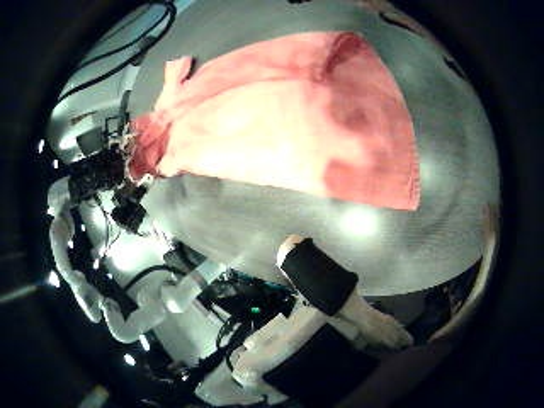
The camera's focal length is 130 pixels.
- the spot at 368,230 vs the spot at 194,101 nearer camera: the spot at 368,230
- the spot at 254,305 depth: 18.9 in
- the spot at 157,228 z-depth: 88.4 in
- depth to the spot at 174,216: 17.7 in
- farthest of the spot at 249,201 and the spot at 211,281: the spot at 211,281
